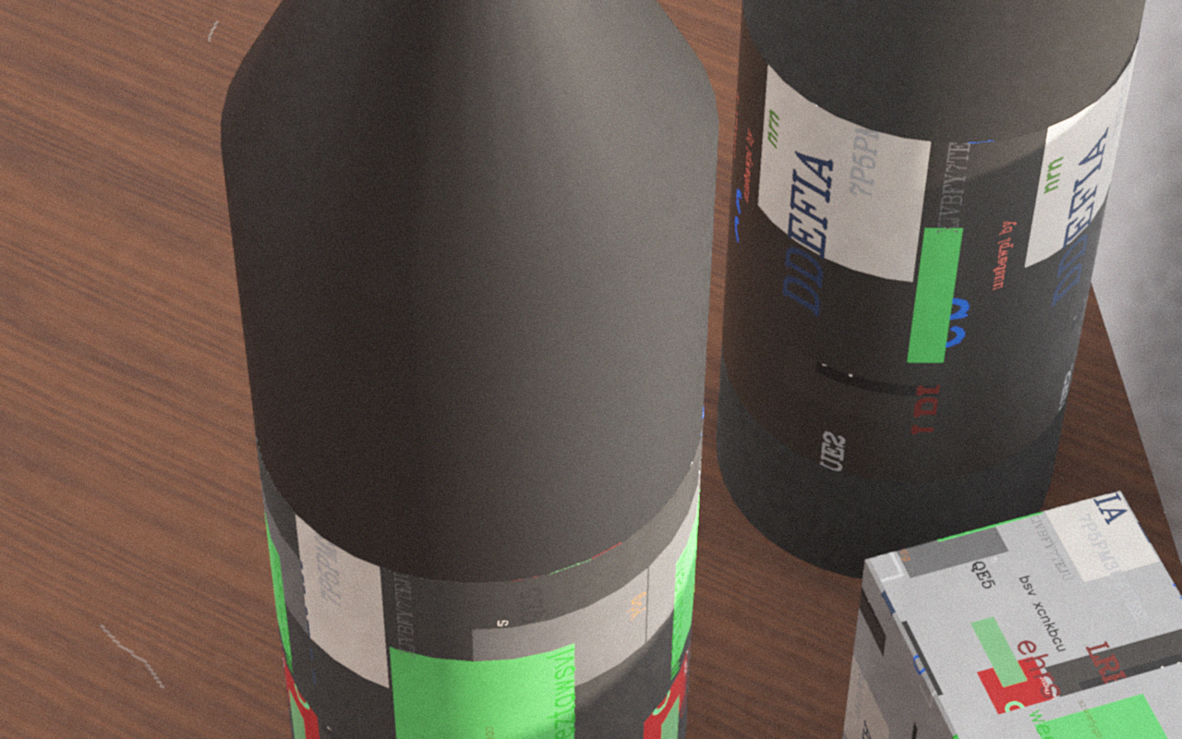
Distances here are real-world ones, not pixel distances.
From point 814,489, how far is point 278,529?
0.189 meters

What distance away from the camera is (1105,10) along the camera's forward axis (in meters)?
0.621

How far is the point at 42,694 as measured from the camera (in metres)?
0.727

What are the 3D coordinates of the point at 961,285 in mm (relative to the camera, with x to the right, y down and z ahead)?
(83, -19, 669)

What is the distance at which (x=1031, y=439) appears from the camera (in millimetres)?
728

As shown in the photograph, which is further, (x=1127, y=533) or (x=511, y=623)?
(x=1127, y=533)

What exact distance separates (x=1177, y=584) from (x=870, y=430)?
0.101m

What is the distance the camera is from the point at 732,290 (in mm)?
720

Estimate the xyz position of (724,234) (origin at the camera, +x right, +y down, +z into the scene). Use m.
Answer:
(0.037, -0.038, 0.830)

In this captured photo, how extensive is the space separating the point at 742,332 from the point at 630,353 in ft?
0.652

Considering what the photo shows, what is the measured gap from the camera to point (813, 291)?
26.88 inches

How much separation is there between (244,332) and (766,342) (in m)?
0.187

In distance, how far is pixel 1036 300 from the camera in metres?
0.683

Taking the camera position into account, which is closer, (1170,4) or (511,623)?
(511,623)

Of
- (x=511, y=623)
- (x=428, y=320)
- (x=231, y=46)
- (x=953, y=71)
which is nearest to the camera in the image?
(x=428, y=320)

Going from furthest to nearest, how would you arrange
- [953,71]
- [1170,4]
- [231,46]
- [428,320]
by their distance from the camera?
[231,46] > [1170,4] > [953,71] > [428,320]

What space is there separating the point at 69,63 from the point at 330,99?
0.397 metres

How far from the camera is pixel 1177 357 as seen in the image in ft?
2.436

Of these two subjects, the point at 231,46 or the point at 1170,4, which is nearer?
the point at 1170,4

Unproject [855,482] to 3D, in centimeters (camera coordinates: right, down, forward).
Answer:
(6.4, 2.7, 72.4)

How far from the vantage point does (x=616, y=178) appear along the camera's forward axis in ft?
1.641

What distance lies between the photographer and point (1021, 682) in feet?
2.110

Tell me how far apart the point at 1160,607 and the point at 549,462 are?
0.184 metres
